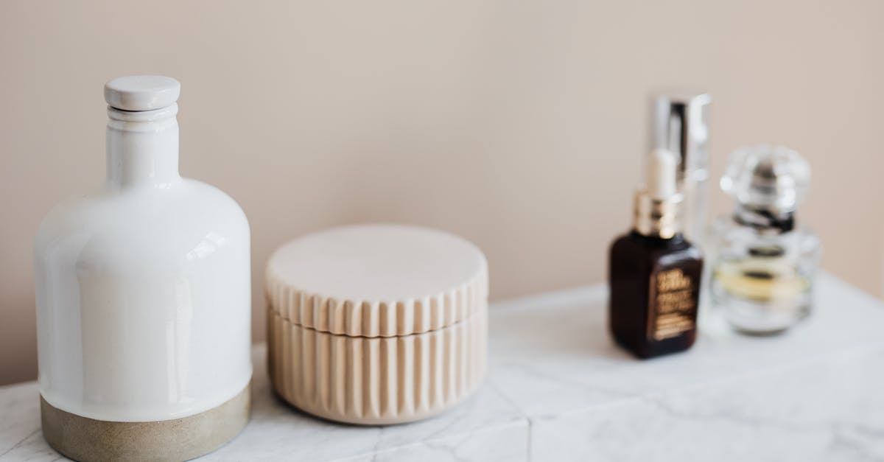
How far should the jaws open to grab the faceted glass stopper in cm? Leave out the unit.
4.6

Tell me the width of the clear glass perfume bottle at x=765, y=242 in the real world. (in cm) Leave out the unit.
5.7

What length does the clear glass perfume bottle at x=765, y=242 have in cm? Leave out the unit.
10.3

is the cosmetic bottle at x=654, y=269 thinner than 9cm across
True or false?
True.

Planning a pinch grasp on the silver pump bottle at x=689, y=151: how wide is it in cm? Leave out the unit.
3.2

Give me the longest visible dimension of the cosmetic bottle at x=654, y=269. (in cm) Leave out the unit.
10.8

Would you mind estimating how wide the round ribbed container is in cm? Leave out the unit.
10.5

